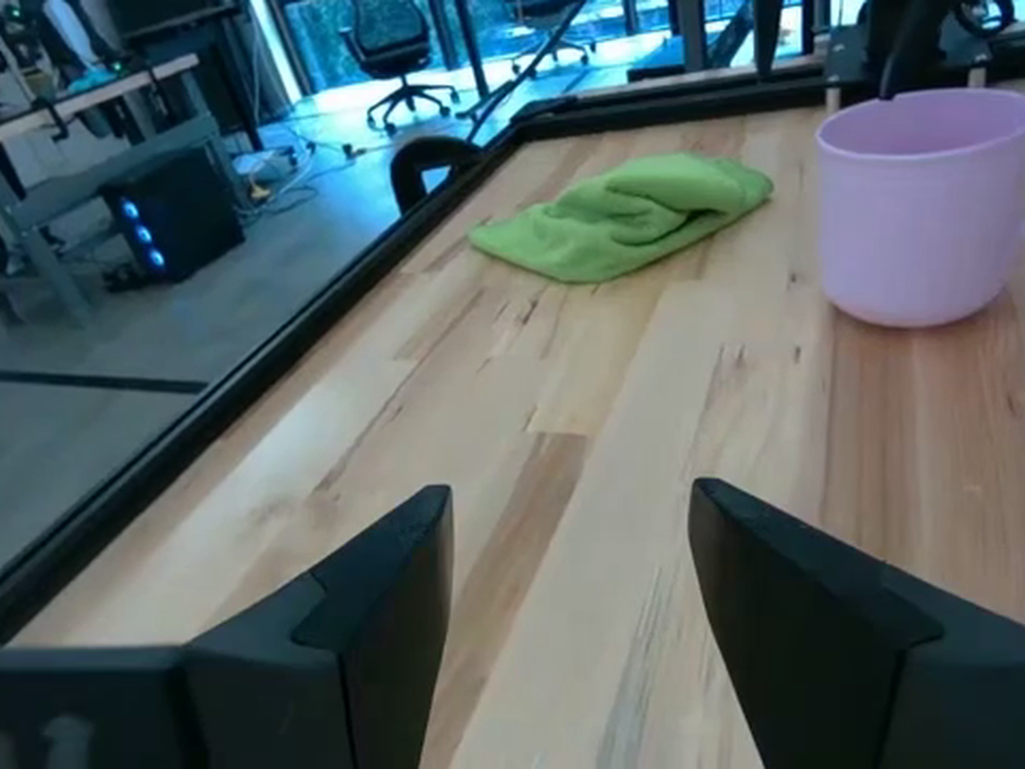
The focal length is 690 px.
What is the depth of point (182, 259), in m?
3.27
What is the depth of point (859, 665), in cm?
6.4
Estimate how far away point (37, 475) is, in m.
2.12
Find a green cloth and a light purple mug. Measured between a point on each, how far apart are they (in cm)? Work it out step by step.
Green cloth: at (637, 212), depth ≈ 43.9 cm
Light purple mug: at (927, 184), depth ≈ 28.0 cm
Offset across the image ≈ 9.3 cm
Depth offset = 43.9 - 28.0 = 15.9 cm
Straight-line distance = sqrt(offset across the image^2 + depth offset^2) = sqrt(9.3^2 + 15.9^2) = 18.4 cm
